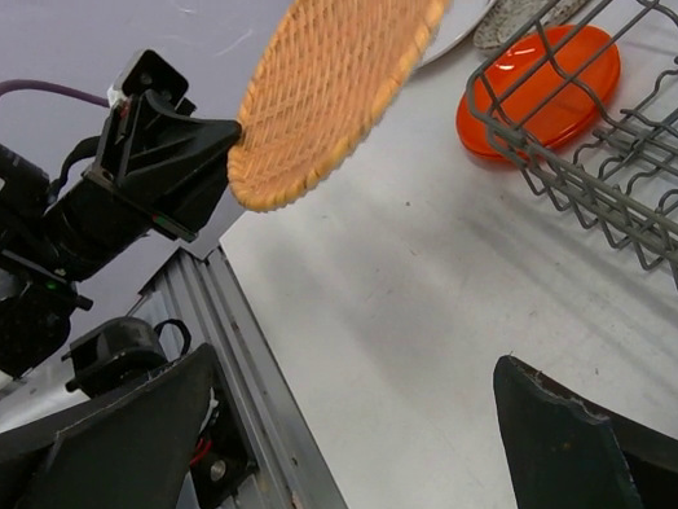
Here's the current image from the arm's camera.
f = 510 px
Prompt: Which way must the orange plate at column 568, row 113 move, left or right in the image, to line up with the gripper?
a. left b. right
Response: a. left

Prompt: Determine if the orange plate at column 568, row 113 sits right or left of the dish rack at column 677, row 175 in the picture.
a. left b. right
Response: a. left

